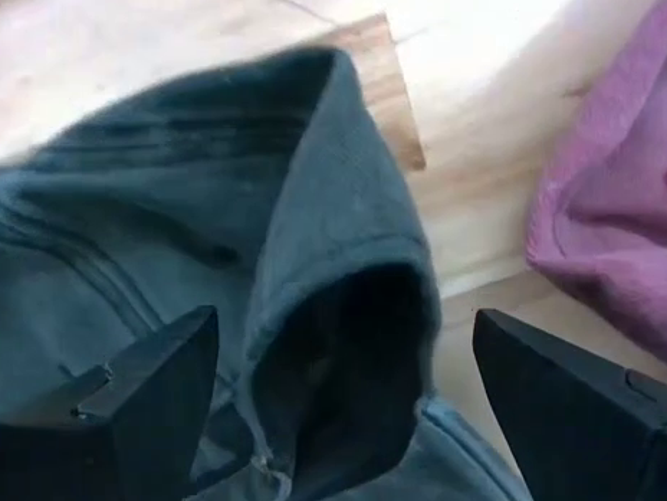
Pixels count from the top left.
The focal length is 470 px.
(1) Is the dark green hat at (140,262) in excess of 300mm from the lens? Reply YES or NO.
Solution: NO
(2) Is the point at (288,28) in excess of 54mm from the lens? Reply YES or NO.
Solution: YES
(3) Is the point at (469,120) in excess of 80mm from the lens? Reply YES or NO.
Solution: YES
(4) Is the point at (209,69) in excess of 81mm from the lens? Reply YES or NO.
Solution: YES
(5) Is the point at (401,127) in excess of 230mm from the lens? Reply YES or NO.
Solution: NO
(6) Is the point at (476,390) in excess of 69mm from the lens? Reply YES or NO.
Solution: YES
